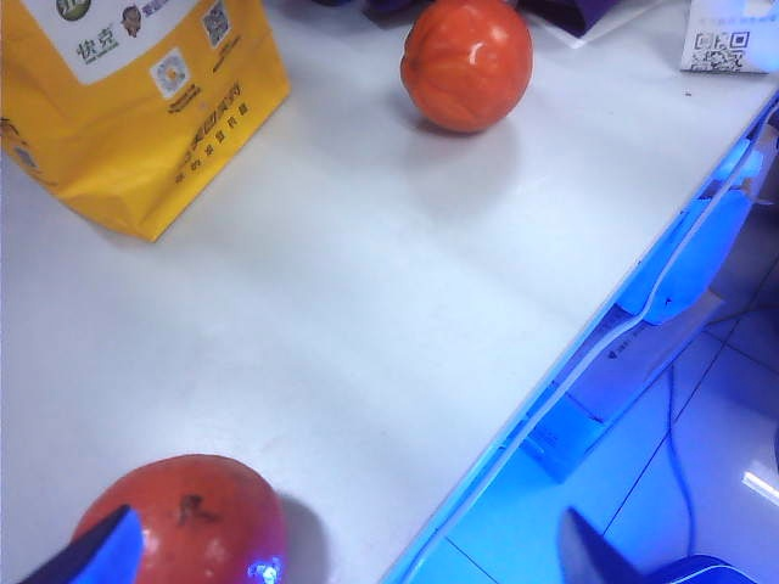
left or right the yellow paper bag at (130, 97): Left
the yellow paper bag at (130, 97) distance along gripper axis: 8.4 in
